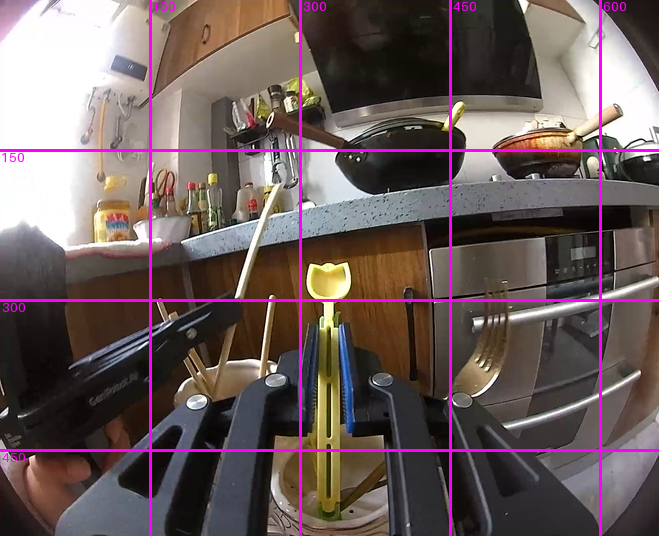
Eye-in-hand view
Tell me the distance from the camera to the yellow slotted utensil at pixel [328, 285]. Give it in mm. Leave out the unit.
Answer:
154
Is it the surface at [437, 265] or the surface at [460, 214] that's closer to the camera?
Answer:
surface at [460, 214]
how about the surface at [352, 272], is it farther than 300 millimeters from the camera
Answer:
Yes
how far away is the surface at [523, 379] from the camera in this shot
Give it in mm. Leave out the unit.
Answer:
312
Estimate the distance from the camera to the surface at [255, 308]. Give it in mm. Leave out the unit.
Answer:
448
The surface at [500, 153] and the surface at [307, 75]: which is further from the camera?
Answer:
surface at [307, 75]
